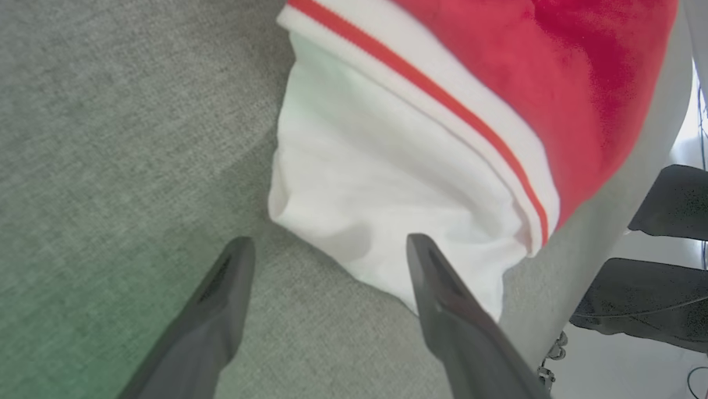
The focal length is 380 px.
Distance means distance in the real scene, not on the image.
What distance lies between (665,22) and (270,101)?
14.3 cm

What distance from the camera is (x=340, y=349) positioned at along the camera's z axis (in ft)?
0.454

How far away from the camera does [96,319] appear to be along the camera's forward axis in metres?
0.093

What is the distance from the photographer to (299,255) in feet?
0.418

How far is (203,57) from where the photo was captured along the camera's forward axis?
0.111 m

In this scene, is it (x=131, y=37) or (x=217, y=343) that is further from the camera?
(x=131, y=37)

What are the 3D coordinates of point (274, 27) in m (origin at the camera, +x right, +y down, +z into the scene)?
(-0.026, -0.056, 0.124)

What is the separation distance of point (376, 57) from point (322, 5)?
1.8 cm

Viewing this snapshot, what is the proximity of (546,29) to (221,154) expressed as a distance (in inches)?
4.52

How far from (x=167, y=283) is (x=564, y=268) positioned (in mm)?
242

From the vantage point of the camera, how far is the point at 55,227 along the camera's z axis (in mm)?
88

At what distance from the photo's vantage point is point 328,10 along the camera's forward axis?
0.296 feet

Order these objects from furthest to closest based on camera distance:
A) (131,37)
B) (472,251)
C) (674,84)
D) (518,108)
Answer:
(674,84)
(472,251)
(518,108)
(131,37)

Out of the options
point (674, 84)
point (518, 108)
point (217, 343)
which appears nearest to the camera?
point (217, 343)

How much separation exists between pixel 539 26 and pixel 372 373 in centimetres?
13.8

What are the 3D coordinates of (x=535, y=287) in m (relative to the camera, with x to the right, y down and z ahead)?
(0.107, 0.052, 0.228)

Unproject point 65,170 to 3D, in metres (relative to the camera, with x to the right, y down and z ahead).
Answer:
(-0.071, -0.007, 0.090)

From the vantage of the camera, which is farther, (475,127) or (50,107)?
(475,127)

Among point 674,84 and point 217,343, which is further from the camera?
point 674,84

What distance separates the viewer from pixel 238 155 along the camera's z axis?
11.6 cm

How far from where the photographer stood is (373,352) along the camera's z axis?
14.8 centimetres

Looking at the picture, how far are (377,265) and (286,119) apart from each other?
55 mm

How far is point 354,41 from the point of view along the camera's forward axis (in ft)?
0.309
